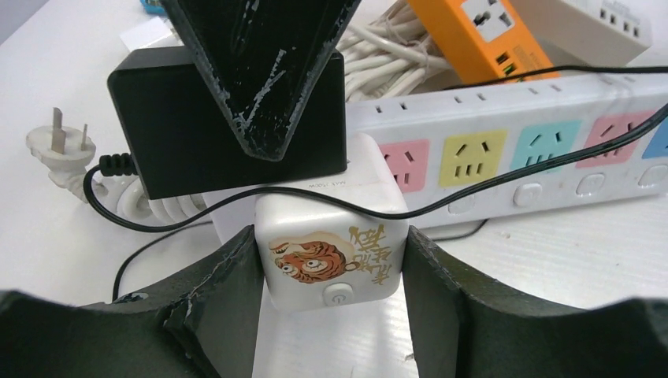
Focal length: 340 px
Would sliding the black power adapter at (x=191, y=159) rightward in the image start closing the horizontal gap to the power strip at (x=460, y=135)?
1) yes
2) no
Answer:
1
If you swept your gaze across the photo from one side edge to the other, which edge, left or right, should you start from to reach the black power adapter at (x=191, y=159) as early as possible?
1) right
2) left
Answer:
2
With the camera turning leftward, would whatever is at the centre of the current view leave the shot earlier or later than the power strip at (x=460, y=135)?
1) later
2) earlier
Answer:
1
